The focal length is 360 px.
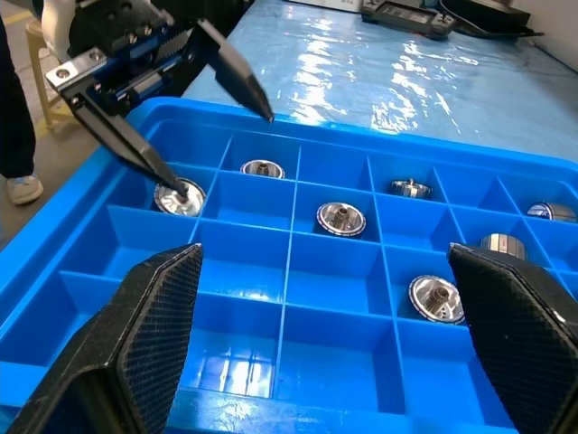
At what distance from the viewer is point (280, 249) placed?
0.215 m

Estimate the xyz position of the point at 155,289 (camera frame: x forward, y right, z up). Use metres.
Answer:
(0.071, -0.026, -0.015)

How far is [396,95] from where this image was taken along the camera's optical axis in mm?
501

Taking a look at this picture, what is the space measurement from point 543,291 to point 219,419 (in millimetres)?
96

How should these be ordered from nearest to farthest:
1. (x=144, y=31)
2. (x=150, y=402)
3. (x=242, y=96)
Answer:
1. (x=150, y=402)
2. (x=144, y=31)
3. (x=242, y=96)

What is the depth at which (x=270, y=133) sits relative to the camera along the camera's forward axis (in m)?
0.273

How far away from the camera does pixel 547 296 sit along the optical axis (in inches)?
2.66

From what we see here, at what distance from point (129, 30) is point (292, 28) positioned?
0.583m

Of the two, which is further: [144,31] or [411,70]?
[411,70]

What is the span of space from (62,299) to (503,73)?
0.761 m

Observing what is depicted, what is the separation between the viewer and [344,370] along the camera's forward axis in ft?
0.595

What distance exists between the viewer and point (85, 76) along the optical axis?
0.186 meters

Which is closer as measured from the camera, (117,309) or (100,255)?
(117,309)

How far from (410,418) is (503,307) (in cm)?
6.8

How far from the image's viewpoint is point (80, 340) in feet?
0.199

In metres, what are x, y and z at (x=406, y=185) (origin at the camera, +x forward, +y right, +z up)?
(0.275, 0.094, 0.023)

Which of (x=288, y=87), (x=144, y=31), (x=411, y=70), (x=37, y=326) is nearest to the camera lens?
(x=37, y=326)

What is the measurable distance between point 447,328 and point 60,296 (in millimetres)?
185

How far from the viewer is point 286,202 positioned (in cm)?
25.1

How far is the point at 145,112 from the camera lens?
0.259m

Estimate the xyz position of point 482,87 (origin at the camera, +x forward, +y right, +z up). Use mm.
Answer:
(576, 323, 209)

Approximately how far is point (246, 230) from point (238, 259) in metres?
0.022

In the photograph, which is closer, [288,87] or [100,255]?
[100,255]
